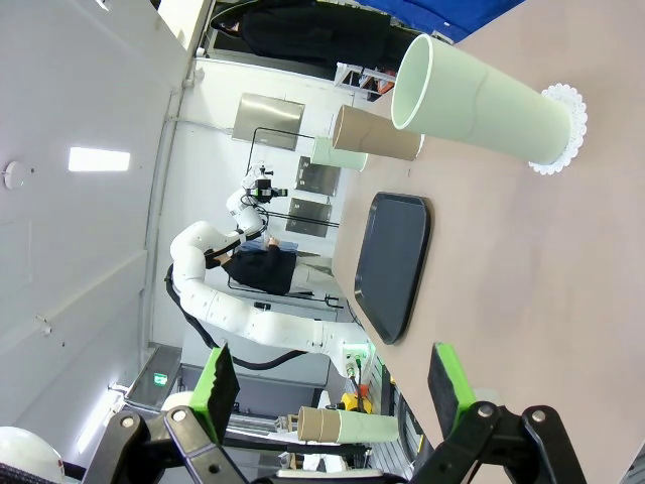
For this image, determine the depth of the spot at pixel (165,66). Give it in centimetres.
Roughly 330.8 cm from the viewpoint.
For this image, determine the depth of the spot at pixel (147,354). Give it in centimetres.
Roughly 454.2 cm from the viewpoint.
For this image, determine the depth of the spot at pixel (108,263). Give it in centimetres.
Roughly 305.3 cm from the viewpoint.
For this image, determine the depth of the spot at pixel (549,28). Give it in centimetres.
Roughly 29.8 cm from the viewpoint.
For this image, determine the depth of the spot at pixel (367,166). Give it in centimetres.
Roughly 103.8 cm from the viewpoint.
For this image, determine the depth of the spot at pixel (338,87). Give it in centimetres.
Roughly 426.0 cm from the viewpoint.
